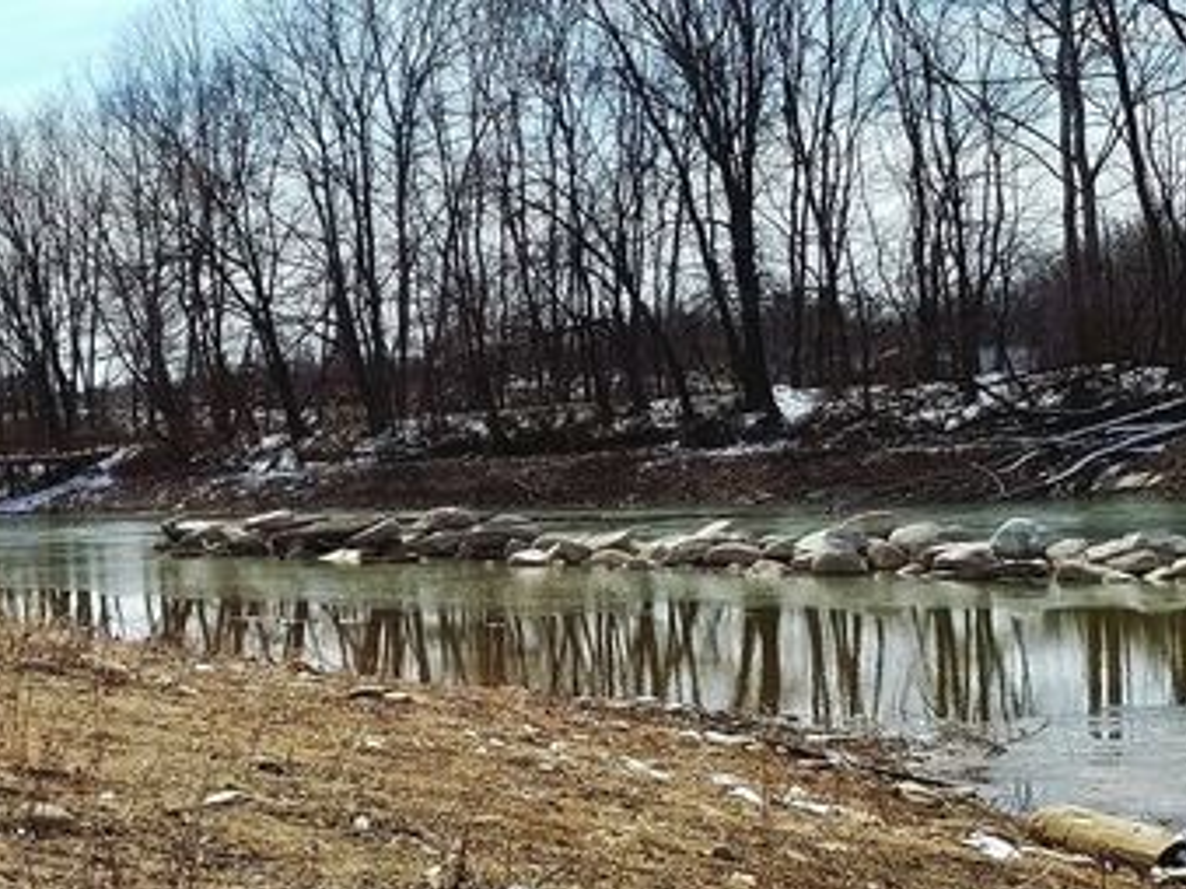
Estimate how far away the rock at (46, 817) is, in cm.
497.7
